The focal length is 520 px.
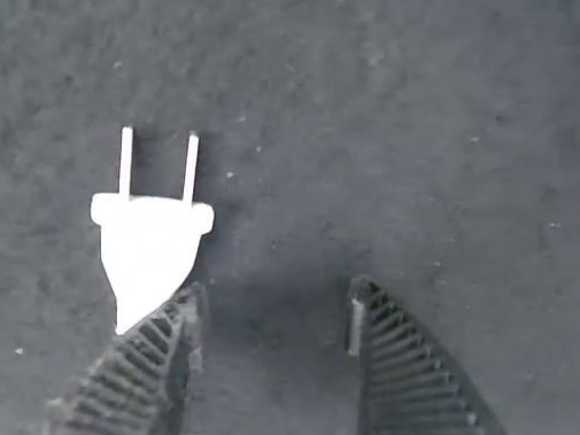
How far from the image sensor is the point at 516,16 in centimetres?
10.6

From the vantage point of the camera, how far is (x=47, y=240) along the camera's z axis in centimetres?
11.1

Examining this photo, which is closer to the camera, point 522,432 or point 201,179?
point 201,179

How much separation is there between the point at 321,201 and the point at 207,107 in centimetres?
3.2

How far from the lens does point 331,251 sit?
12.1 centimetres

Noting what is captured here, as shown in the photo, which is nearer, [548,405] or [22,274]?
[22,274]

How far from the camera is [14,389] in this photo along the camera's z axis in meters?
0.123

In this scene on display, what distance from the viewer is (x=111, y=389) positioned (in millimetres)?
90

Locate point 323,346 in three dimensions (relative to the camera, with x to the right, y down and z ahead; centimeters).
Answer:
(0.8, 3.2, 13.0)

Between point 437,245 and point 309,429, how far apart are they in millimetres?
60

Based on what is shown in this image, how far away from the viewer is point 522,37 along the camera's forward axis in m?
0.108

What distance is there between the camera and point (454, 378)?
97mm

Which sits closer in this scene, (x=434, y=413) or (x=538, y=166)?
(x=434, y=413)

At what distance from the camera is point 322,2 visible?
101 millimetres

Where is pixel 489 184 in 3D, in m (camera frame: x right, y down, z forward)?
(0.044, -0.007, 0.119)

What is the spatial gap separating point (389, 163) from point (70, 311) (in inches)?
3.14

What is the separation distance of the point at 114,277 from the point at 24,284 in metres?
0.022

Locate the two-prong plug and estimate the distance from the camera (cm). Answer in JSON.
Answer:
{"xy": [148, 234], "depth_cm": 10.8}
